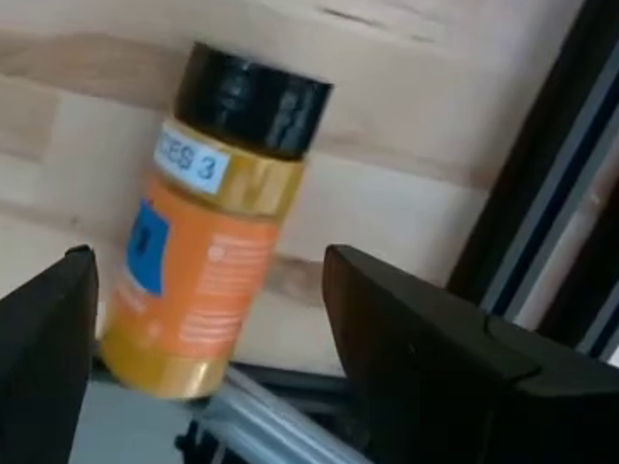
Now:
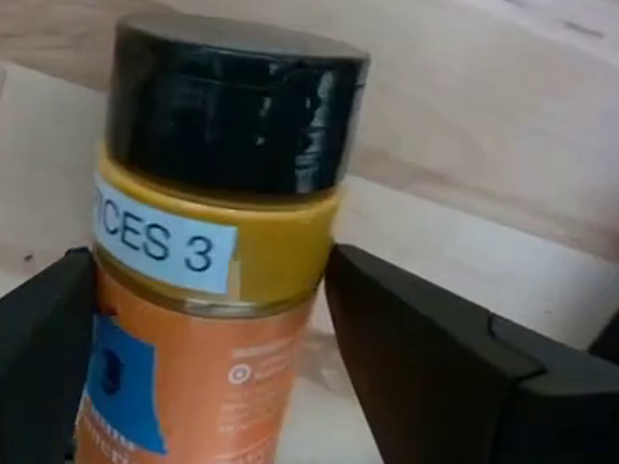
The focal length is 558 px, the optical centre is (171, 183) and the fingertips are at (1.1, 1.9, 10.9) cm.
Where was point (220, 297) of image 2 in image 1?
[213, 197]
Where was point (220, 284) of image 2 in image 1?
[215, 188]
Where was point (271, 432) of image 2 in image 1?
[236, 312]
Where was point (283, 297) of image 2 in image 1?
[258, 212]
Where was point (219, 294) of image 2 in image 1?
[213, 195]
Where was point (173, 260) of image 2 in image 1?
[191, 169]
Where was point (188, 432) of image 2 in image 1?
[176, 285]
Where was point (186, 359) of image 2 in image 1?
[185, 235]
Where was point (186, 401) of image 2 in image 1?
[180, 264]
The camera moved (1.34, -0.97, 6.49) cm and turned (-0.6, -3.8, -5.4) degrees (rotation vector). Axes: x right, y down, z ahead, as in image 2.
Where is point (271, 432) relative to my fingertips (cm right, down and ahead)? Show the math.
In image 1: (236, 312)
Lens distortion: small
Corrected for the turn = (236, 312) rotated by (0.6, 3.8, 5.4) degrees = (261, 314)
Shift in y = 314 - 432 = -118 px
Pixels from centre = 314 - 183 = 131 px
Depth = (focal length * move down - pixels from centre * move ahead) / shift = (558 * (-0.97) - 131 * 6.49) / (-118) = (-541.26 - 850.19) / (-118) = -1391.45 / (-118) = 11.8 cm
Right of the camera = (x - centre x) * depth / focal length = (271 - 171) * 11.8 / 558 = 2.1 cm
Down from the camera = (y - centre y) * depth / focal length = (432 - 183) * 11.8 / 558 = 5.3 cm
Offset = (right, down, depth) - fingertips = (2.1, 5.3, 11.8) - (1.1, 1.9, 10.9) = (1.0, 3.4, 0.9) cm
Between the fingers? no
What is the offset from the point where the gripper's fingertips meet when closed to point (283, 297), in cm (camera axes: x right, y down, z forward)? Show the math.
In image 1: (258, 212)
Lens distortion: small
Corrected for the turn = (258, 212) rotated by (0.6, 3.8, 5.4) degrees = (293, 216)
Shift in y = 216 - 297 = -81 px
Pixels from centre = 216 - 183 = 33 px
Depth = (focal length * move down - pixels from centre * move ahead) / shift = (558 * (-0.97) - 33 * 6.49) / (-81) = (-541.26 - 214.17) / (-81) = -755.43 / (-81) = 9.3 cm
Right of the camera = (x - centre x) * depth / focal length = (283 - 171) * 9.3 / 558 = 1.9 cm
Down from the camera = (y - centre y) * depth / focal length = (297 - 183) * 9.3 / 558 = 1.9 cm
Offset = (right, down, depth) - fingertips = (1.9, 1.9, 9.3) - (1.1, 1.9, 10.9) = (0.8, 0.0, -1.6) cm
Between the fingers? yes
